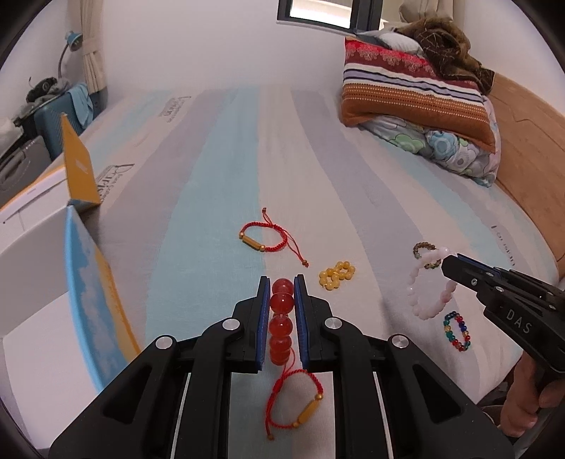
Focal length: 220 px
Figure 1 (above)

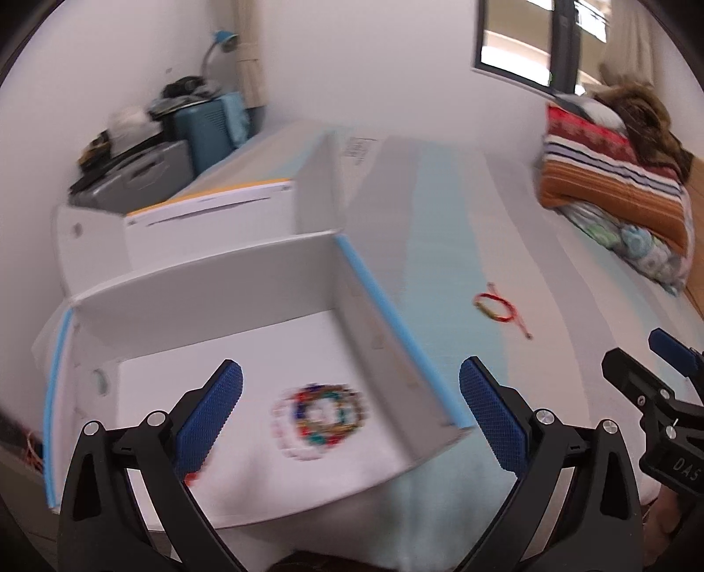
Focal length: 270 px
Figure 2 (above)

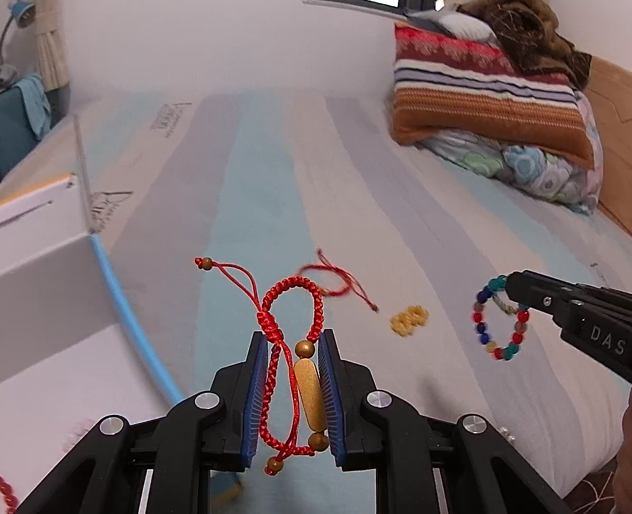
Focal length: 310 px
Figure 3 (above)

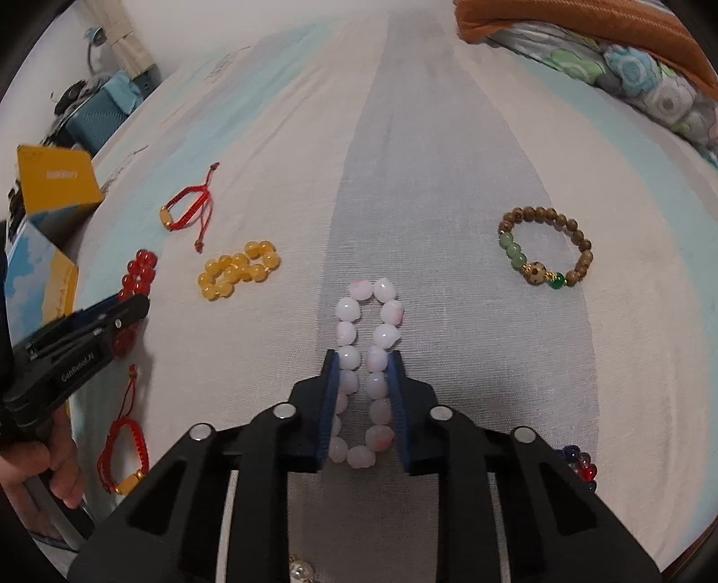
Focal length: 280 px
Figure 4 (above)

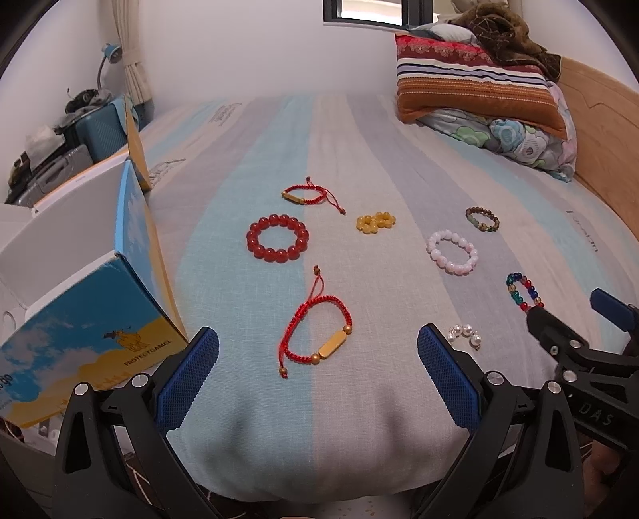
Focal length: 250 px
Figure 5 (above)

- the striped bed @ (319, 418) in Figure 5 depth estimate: 15 cm
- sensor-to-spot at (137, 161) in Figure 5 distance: 30 cm
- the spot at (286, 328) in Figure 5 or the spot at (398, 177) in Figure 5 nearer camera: the spot at (286, 328) in Figure 5
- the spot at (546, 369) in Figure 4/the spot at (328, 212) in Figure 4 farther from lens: the spot at (328, 212) in Figure 4
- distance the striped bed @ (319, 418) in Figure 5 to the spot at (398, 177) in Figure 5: 40 cm
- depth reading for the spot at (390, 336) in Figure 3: 34 cm
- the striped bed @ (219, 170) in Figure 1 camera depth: 44 cm
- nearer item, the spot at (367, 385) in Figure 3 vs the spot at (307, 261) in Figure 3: the spot at (367, 385) in Figure 3
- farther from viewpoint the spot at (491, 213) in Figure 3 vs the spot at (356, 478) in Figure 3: the spot at (491, 213) in Figure 3
